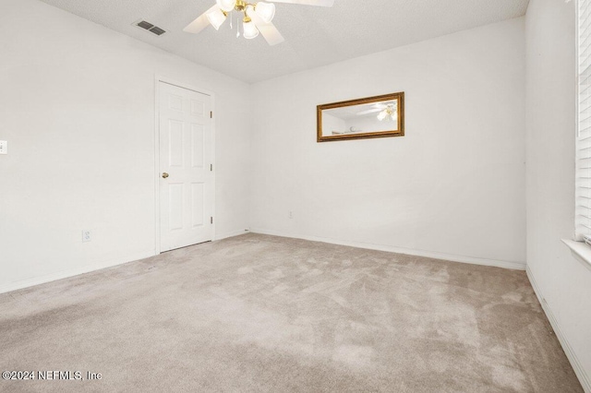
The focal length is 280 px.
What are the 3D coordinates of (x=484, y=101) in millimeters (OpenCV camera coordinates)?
(2079, -1052, 3041)

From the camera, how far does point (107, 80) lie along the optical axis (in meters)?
3.03

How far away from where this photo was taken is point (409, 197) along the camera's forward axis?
3506 mm

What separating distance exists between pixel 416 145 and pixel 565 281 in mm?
2193

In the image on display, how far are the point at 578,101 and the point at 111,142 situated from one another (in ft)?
12.7

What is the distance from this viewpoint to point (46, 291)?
241 centimetres

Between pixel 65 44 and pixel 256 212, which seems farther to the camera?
pixel 256 212

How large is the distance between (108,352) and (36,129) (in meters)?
2.25

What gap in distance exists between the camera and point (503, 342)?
1623 millimetres

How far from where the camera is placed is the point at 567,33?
1.55 m

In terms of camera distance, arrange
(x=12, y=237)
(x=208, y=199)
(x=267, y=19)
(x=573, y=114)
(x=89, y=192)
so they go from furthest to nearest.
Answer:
(x=208, y=199), (x=89, y=192), (x=12, y=237), (x=267, y=19), (x=573, y=114)

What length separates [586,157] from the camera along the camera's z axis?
4.40 feet

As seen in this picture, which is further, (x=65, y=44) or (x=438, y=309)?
(x=65, y=44)

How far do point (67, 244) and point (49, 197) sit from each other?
0.49 m

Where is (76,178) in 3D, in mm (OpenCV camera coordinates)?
(-2233, -183, 2812)

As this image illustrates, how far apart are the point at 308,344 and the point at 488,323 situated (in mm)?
1235

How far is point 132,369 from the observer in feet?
4.62

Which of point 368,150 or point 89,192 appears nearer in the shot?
point 89,192

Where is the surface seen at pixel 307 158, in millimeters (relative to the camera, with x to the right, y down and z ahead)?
(196, -603, 4344)

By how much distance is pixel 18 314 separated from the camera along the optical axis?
6.56ft

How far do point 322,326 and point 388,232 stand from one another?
7.06 feet

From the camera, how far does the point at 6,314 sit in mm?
1997

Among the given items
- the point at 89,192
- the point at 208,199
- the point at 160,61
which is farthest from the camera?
the point at 208,199
